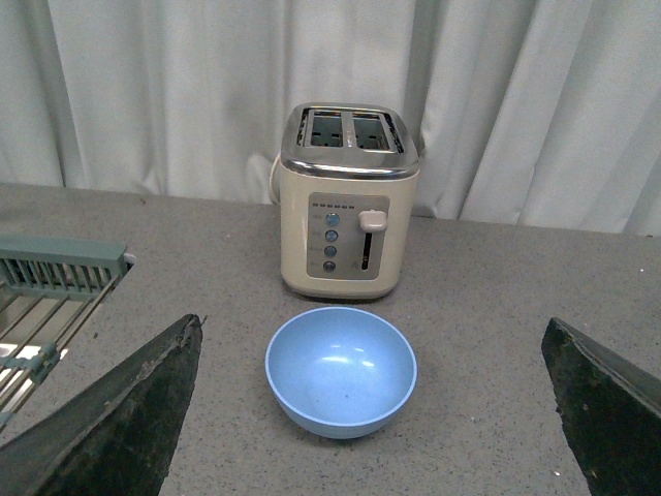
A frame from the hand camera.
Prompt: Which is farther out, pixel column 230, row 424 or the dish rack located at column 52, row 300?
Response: dish rack located at column 52, row 300

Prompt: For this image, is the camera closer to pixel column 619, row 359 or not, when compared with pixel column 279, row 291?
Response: yep

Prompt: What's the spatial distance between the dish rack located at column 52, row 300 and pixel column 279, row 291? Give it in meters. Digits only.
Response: 0.340

